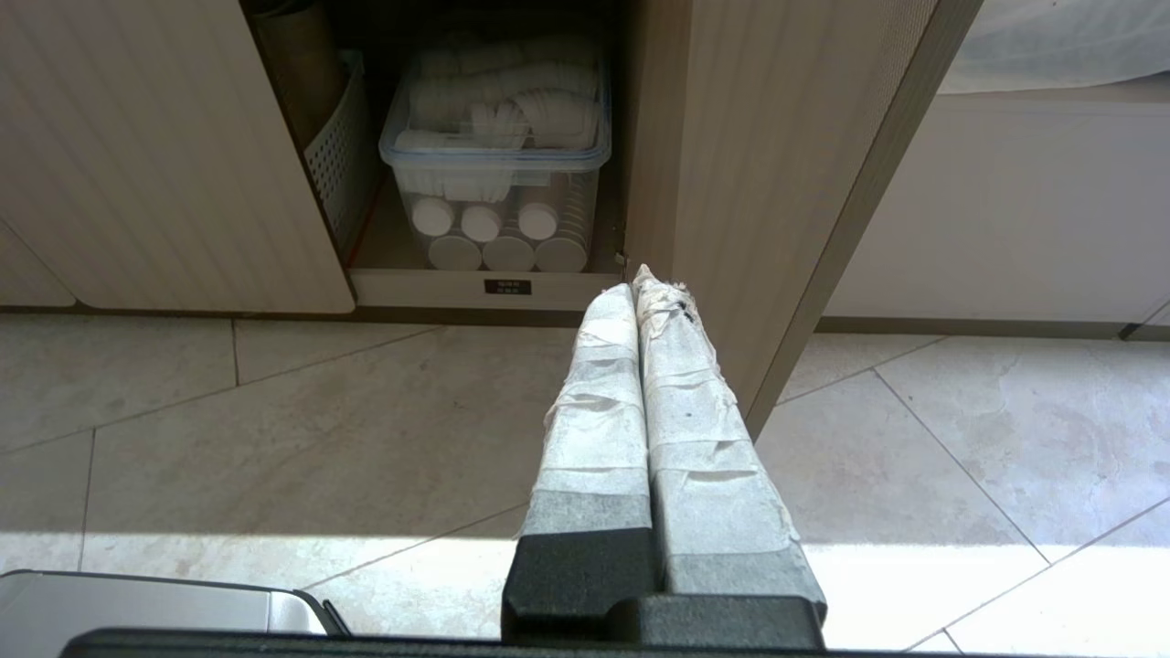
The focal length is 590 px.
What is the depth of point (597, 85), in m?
0.92
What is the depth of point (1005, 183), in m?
0.76
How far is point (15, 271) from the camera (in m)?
0.84
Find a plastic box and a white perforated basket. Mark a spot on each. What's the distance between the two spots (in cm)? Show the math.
Plastic box: pixel (494, 144), depth ≈ 83.1 cm
White perforated basket: pixel (343, 161), depth ≈ 90.7 cm
Offset across the image ≈ 24.6 cm
Depth offset = 90.7 − 83.1 = 7.6 cm
Total distance = √(offset across the image² + depth offset²) = √(24.6² + 7.6²) = 25.7 cm
